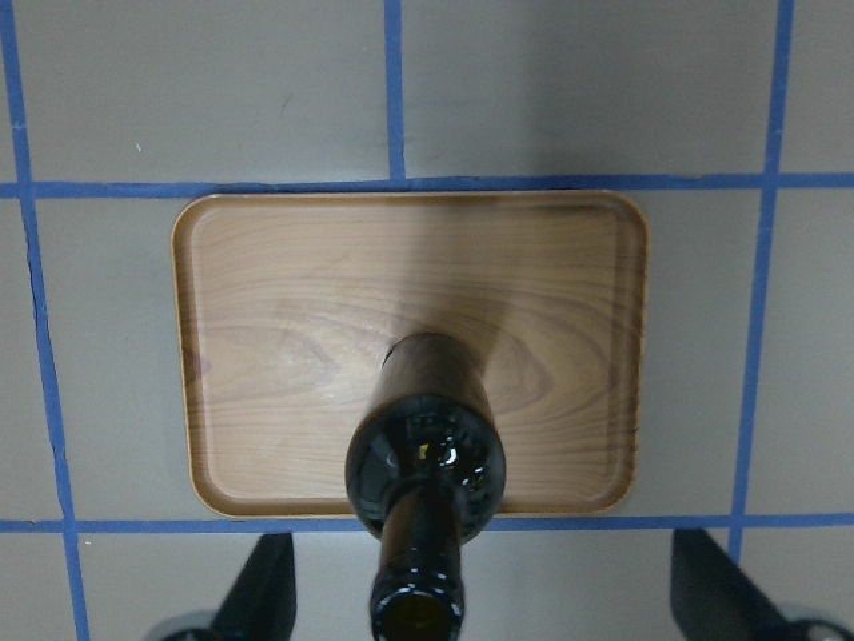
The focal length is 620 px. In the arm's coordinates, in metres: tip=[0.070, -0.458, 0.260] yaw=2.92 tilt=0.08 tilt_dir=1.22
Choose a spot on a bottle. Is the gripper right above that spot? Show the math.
Bottle: at (424, 473)
Spot straight below the gripper: (461, 408)
Gap right in the picture ≈ -0.015 m
Gap up in the picture ≈ -0.019 m
Picture right, in the arm's axes = (cos(yaw), sin(yaw)) = (cos(2.92), sin(2.92)) = (-0.976, 0.220)
Picture up, in the arm's axes = (-sin(yaw), cos(yaw)) = (-0.220, -0.976)
Move = gap right × picture right + gap up × picture up = -0.015 × (-0.976, 0.220) + (-0.019) × (-0.220, -0.976) = (0.019, 0.015) m
Target = tip + move = (0.070, -0.458) + (0.019, 0.015) = (0.089, -0.443) m
Distance to move = √(0.019² + 0.015²) = 0.024 m
Lined up (within 0.02 m)? 0.024 ≥ 0.02, so no
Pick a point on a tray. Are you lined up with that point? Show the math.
Tray: at (298, 287)
Spot straight below the gripper: (461, 408)
Gap right in the picture ≈ -0.103 m
Gap up in the picture ≈ 0.035 m
Picture right, in the arm's axes = (cos(yaw), sin(yaw)) = (cos(2.92), sin(2.92)) = (-0.976, 0.220)
Picture up, in the arm's axes = (-sin(yaw), cos(yaw)) = (-0.220, -0.976)
Move = gap right × picture right + gap up × picture up = -0.103 × (-0.976, 0.220) + 0.035 × (-0.220, -0.976) = (0.093, -0.057) m
Target = tip + move = (0.070, -0.458) + (0.093, -0.057) = (0.163, -0.515) m
Distance to move = √(0.093² + (-0.057)²) = 0.109 m
Lined up (within 0.02 m)? 0.109 ≥ 0.02, so no
